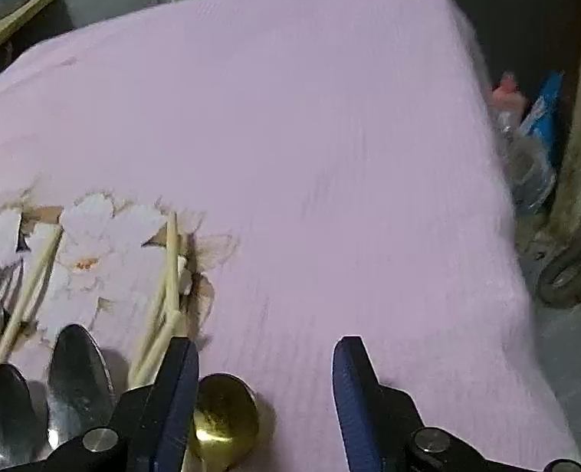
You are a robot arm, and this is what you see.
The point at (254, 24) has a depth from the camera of 345 millimeters.
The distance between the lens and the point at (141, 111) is 294 millimeters.
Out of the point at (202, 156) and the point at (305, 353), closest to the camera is the point at (305, 353).
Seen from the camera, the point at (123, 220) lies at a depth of 228 millimeters.
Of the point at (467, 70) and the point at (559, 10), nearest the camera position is the point at (467, 70).
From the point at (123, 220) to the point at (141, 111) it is 100 millimeters.
